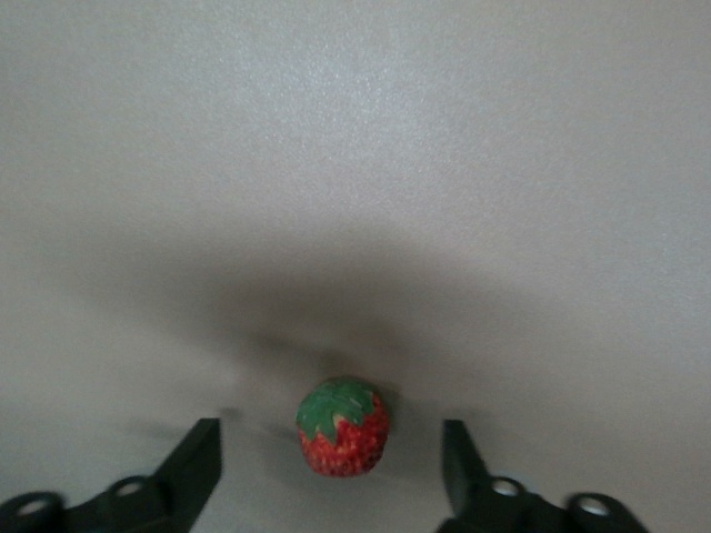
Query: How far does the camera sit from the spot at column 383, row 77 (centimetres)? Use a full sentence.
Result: From where the picture was taken, the spot at column 383, row 77 is about 14.1 centimetres away.
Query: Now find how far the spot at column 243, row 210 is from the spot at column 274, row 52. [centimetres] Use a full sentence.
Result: As the crow flies, the spot at column 274, row 52 to the spot at column 243, row 210 is 5.2 centimetres.
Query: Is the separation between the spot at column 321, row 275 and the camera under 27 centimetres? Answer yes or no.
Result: yes
